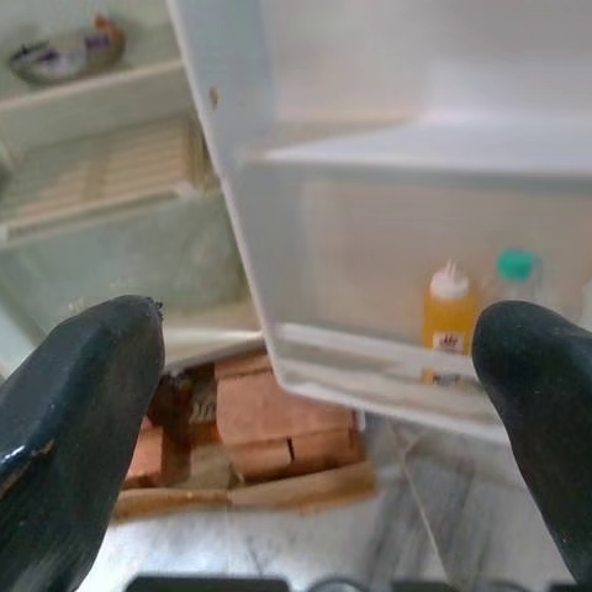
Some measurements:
The real-world width of the white nozzle cap is close to 3.7 cm.
The white nozzle cap sits 53.6 cm from the camera.
